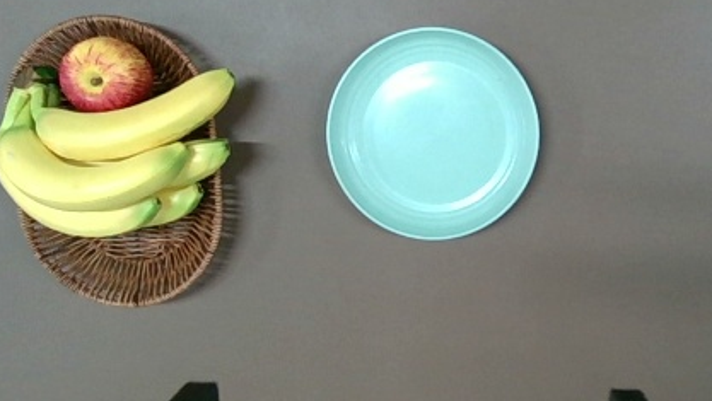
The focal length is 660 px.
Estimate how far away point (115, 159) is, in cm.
57.1
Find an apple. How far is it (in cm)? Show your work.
Location: (106, 74)
Opposite edges: (105, 36), (105, 110)
Size in the image = 110 - 36 = 74 px
Real size ~ 6.5 cm
Depth = focal length * real size / size in the image = 660 * 6.5 / 74 = 58.0 cm
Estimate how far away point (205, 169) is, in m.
0.596
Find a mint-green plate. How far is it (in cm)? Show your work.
Location: (434, 113)
Opposite edges: (326, 133), (538, 133)
Size in the image = 538 - 326 = 212 px
Real size ~ 19.8 cm
Depth = focal length * real size / size in the image = 660 * 19.8 / 212 = 61.6 cm
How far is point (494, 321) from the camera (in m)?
0.664
